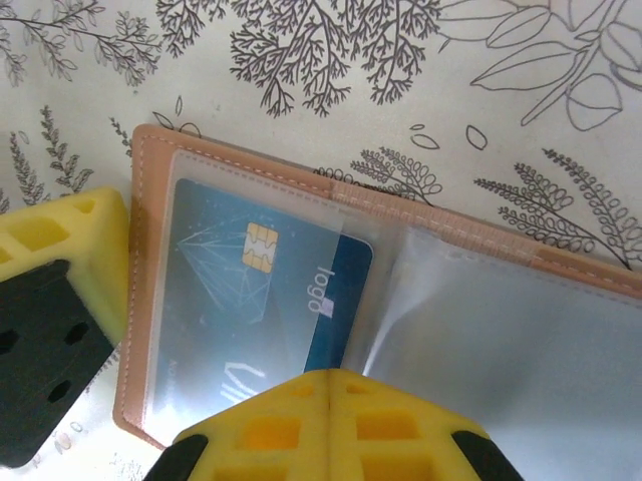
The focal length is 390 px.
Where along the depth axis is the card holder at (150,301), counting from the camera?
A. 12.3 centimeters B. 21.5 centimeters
A
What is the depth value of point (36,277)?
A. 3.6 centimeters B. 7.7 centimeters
B
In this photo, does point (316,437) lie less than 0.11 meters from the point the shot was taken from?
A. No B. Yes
B
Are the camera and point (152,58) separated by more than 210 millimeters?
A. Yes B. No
B
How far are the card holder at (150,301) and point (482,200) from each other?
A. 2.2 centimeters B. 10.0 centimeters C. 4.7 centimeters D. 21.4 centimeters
B
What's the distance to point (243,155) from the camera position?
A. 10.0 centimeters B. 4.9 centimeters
A
